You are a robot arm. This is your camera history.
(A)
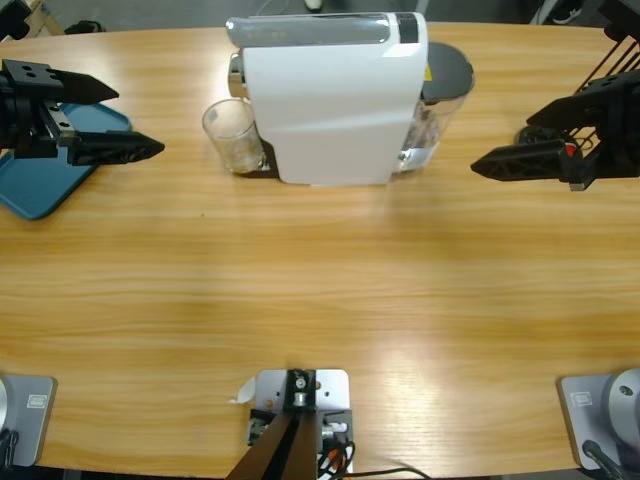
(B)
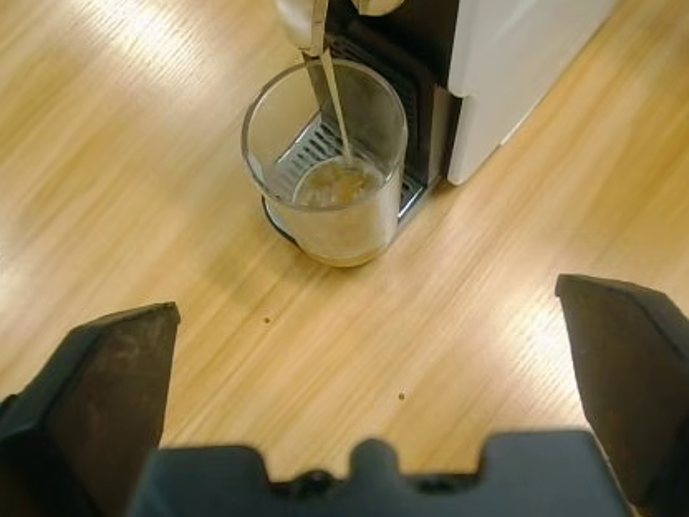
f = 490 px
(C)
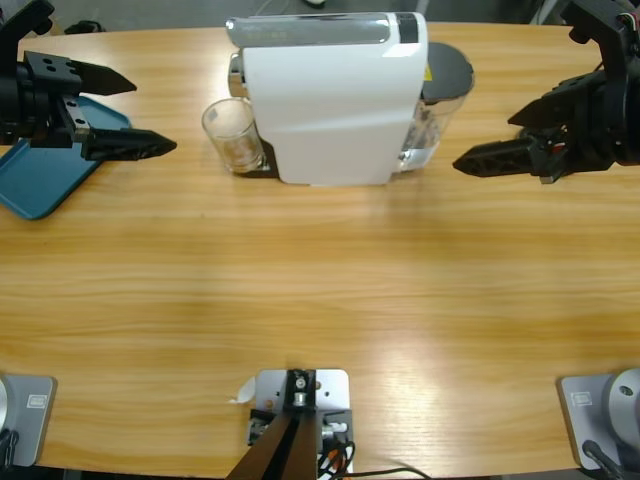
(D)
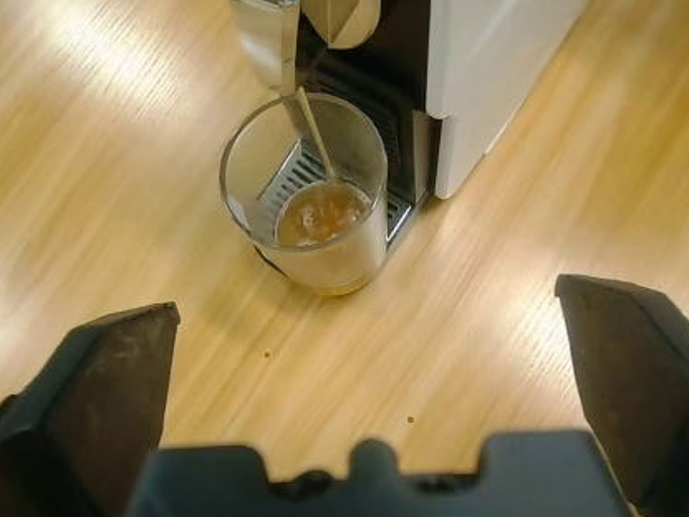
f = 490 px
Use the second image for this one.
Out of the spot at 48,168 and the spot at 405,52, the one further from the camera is the spot at 48,168.
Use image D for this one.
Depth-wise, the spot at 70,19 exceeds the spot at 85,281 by 7.5 cm.
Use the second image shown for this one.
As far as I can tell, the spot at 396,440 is 28.1 cm from the camera.
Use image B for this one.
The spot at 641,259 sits 30.5 cm from the camera.
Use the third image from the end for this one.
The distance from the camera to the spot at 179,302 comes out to 32.3 cm.
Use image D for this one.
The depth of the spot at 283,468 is 28.1 cm.
